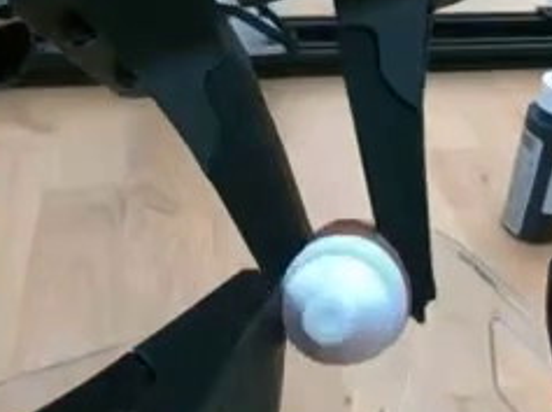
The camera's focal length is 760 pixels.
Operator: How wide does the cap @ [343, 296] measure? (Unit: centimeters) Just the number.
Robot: 2.0
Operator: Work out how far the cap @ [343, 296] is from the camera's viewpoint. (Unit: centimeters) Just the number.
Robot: 10.4
